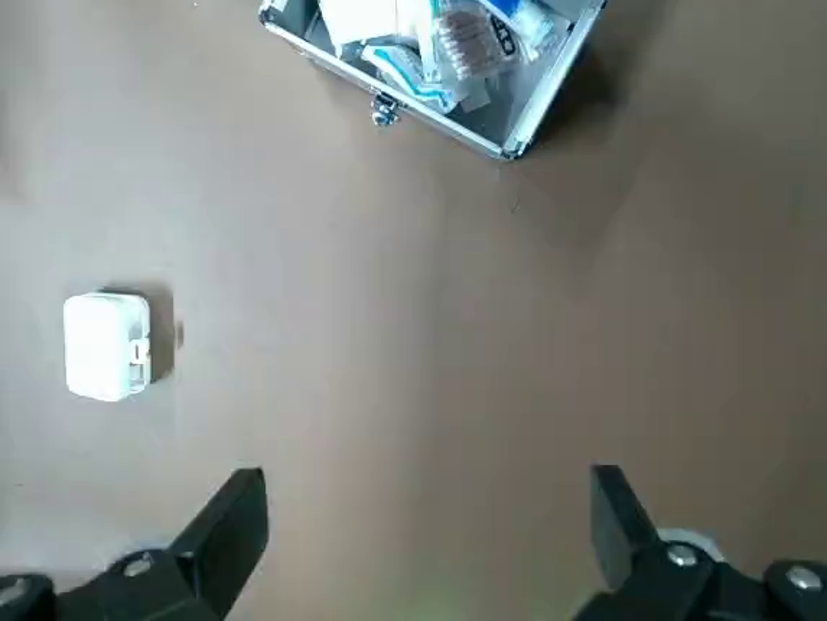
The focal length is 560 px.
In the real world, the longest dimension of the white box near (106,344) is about 12 cm.
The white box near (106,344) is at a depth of 58 cm.
